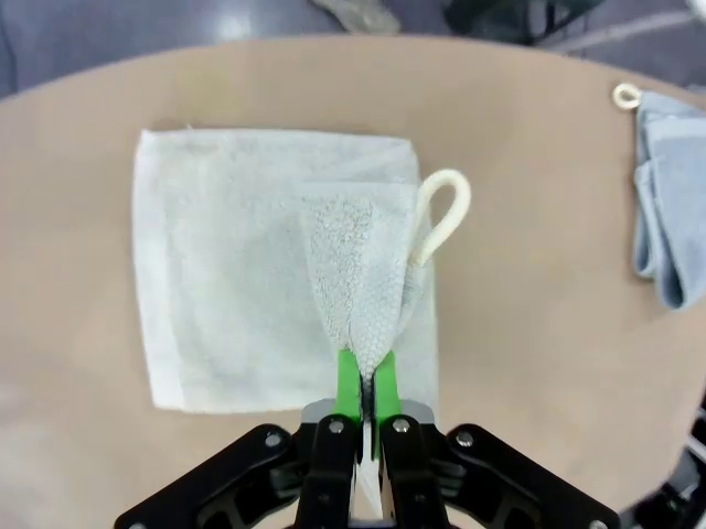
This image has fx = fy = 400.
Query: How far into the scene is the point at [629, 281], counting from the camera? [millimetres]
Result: Roughly 318 millimetres.
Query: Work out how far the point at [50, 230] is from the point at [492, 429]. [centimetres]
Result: Just about 39.1 centimetres.
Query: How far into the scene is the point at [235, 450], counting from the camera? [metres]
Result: It's about 0.093 metres away.
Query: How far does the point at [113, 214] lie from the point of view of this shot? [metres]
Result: Approximately 0.227 metres.
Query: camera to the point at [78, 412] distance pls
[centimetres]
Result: The camera is 25.5 centimetres from the point at [78, 412].
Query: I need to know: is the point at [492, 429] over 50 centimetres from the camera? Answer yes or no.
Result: No
